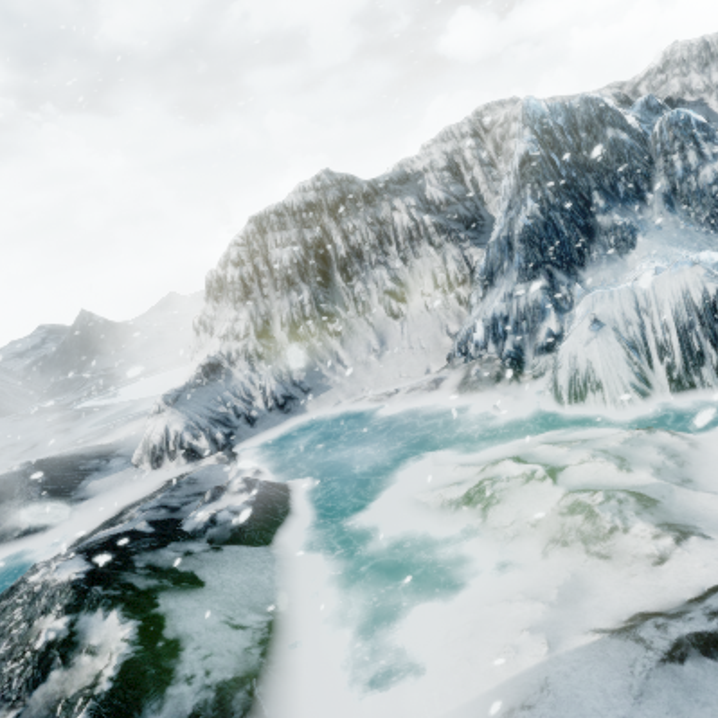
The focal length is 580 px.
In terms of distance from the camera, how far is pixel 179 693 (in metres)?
4.36

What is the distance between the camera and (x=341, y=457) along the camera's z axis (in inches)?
386

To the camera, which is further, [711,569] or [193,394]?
[193,394]

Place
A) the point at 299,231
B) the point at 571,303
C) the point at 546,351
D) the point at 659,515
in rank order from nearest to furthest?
the point at 659,515
the point at 546,351
the point at 571,303
the point at 299,231

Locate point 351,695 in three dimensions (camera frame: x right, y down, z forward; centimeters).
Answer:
(-6, 261, 441)

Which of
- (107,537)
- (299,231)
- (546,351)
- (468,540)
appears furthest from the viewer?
(299,231)

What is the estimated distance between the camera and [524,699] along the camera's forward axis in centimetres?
369

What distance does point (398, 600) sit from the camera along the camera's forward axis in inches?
215

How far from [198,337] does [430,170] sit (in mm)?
8382

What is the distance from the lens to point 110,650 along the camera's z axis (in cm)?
474

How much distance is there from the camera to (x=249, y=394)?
12716 mm

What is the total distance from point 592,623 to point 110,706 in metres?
3.63

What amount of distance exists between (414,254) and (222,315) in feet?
17.3

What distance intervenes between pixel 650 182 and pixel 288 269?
8636mm

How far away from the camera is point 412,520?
660cm

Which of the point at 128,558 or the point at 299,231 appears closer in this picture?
the point at 128,558

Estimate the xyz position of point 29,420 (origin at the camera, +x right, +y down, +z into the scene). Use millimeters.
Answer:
(-12274, 2303, 21386)

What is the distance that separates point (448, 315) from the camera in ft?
45.2

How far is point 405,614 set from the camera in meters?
5.15

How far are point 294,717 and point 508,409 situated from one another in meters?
5.93

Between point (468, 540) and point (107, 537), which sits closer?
point (468, 540)

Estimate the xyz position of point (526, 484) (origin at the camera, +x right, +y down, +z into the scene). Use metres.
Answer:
(1.78, 1.35, 6.10)

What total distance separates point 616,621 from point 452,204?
13.5m
